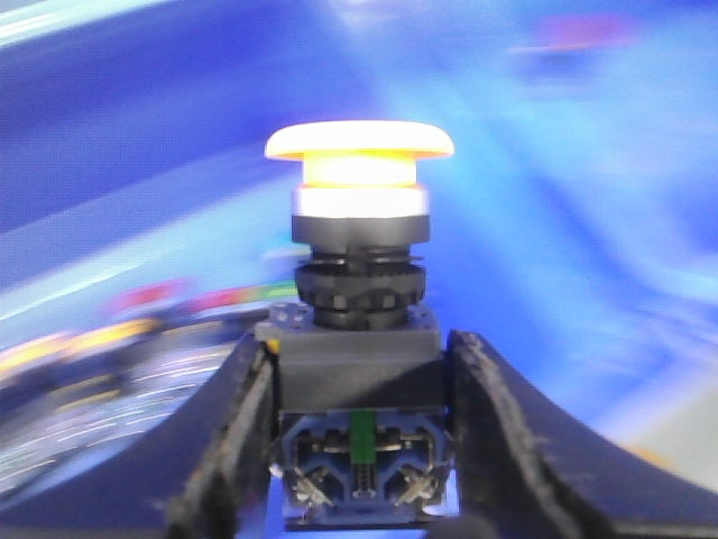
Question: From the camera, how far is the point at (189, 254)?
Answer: 0.428 m

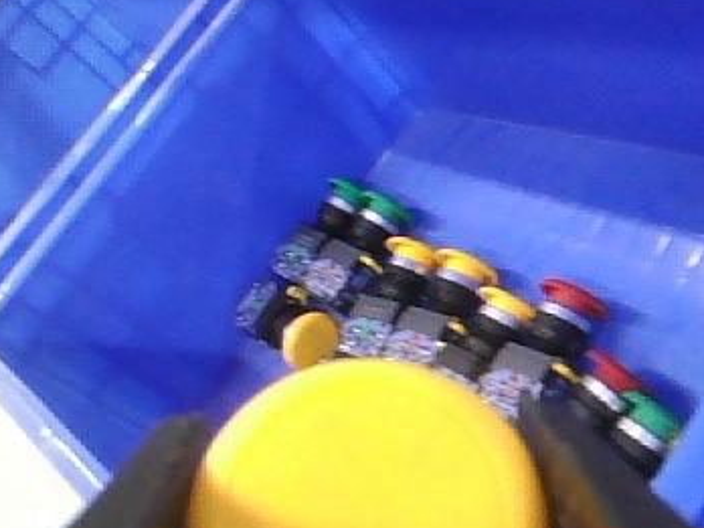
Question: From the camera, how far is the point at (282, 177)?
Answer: 0.655 m

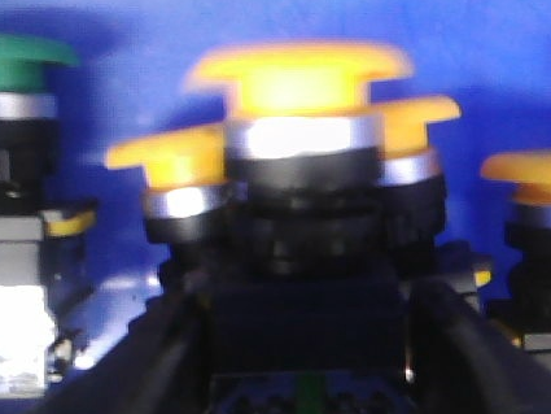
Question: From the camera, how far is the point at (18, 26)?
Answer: 0.162 m

